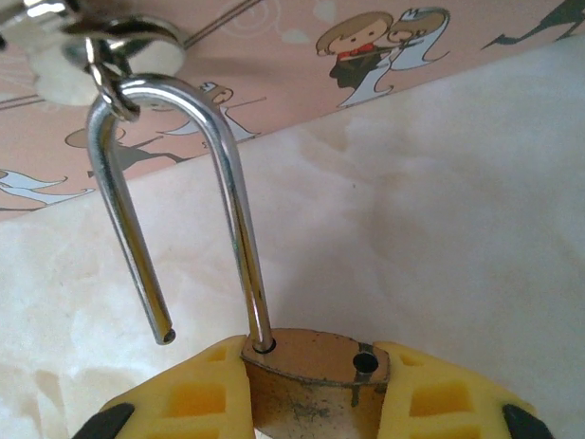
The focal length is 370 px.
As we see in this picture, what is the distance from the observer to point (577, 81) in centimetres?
9.1

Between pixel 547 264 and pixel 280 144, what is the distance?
75 millimetres

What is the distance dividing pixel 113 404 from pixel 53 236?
3.11 inches

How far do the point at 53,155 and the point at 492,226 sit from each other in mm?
112

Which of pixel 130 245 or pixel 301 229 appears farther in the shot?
pixel 301 229

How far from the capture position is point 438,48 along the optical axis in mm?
85

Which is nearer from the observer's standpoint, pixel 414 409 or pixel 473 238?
pixel 414 409

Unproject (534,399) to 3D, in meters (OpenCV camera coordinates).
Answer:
(0.058, 0.043, 0.088)

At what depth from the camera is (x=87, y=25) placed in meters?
0.055

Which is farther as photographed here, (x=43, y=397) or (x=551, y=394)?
(x=43, y=397)

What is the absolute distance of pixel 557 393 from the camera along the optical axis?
8.7cm

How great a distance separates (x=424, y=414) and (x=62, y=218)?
119 mm

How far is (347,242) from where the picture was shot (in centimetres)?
10.1

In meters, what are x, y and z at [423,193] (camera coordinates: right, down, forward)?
(0.034, -0.007, 0.097)

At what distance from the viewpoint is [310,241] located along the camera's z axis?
103 mm

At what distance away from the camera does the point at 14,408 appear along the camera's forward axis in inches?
4.70

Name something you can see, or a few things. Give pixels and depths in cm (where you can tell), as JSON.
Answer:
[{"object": "pink tin", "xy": [278, 48], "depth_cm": 7.4}, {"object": "table", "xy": [448, 228], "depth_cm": 9.5}, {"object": "padlock", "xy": [316, 375], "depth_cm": 7.3}, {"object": "silvery ring fitting", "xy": [136, 34]}]

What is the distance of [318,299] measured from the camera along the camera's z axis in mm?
101
